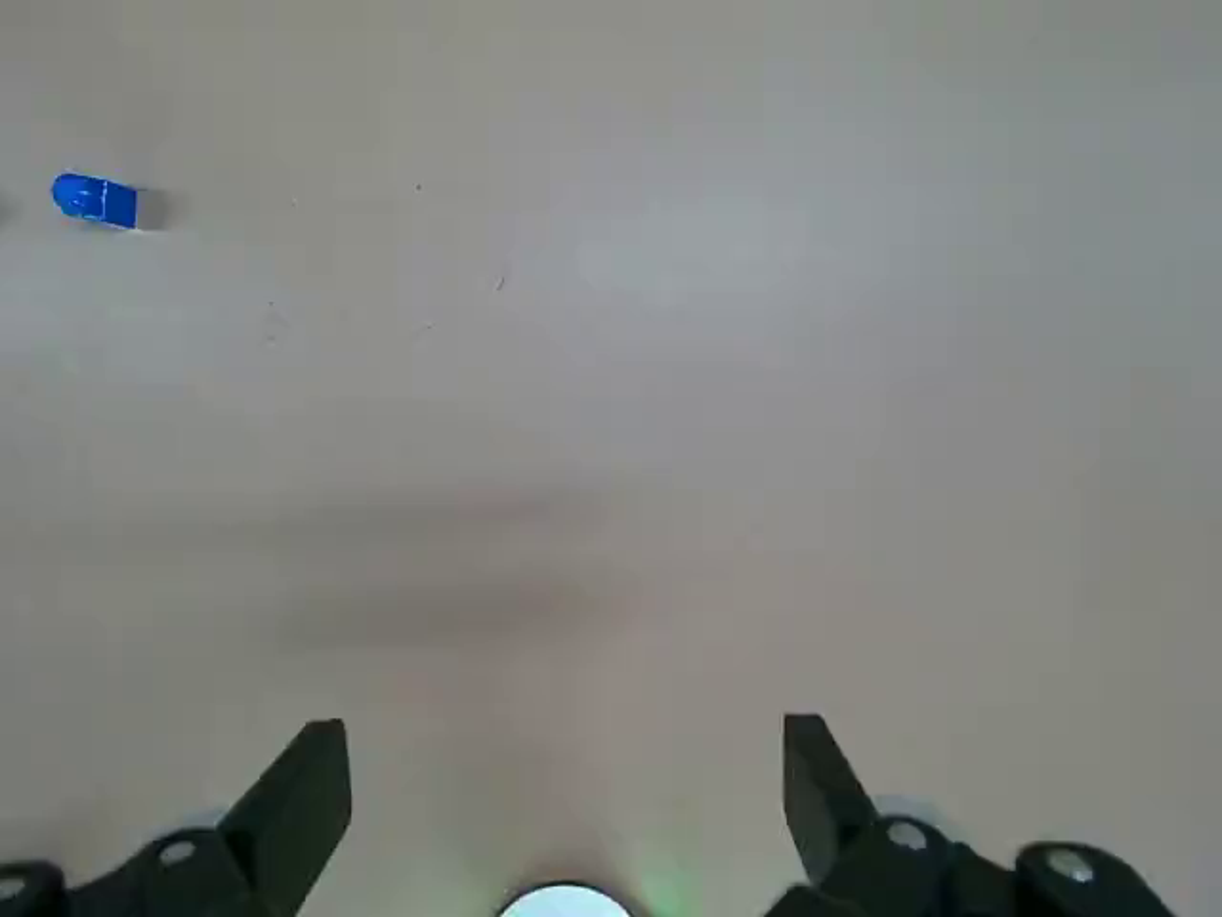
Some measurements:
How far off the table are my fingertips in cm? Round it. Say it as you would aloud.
forty-eight centimetres

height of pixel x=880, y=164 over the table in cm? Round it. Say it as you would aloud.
zero centimetres

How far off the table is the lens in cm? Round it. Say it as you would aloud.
sixty-three centimetres

